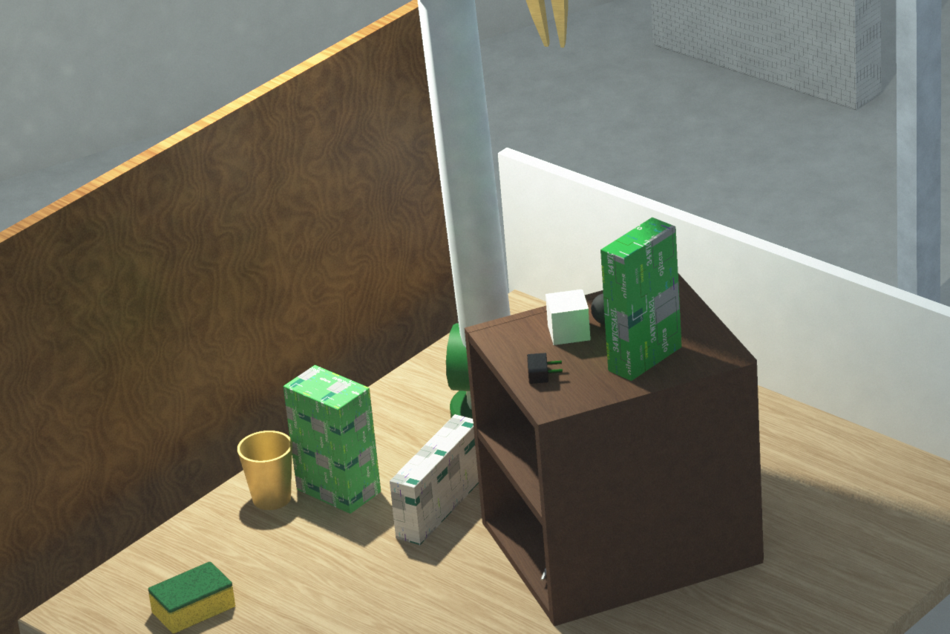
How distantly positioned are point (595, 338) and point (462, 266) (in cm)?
29.0

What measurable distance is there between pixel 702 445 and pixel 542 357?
228 millimetres

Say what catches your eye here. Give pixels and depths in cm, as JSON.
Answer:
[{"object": "plug", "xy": [540, 367], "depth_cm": 381.4}, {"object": "sponge", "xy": [191, 597], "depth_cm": 395.0}]

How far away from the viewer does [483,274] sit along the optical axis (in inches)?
162.24

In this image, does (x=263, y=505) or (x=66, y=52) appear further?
(x=66, y=52)

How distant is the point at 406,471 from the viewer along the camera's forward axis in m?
4.06

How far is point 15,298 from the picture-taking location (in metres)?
3.93

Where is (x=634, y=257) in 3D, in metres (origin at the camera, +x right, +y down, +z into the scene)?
(0.191, -0.071, 3.735)

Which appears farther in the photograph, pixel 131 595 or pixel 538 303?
pixel 538 303

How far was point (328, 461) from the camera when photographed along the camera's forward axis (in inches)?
162.33

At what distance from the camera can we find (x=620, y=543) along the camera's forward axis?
3.88m

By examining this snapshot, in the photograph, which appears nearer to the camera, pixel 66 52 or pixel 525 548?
pixel 525 548

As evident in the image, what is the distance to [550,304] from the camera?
12.759ft

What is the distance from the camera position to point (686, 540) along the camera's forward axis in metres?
3.92

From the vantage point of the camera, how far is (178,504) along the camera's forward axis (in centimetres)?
428.6

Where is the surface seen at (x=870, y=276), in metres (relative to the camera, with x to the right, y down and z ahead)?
(0.778, -0.079, 6.139)

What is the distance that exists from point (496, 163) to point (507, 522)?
262.5 centimetres

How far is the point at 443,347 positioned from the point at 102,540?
0.59 m
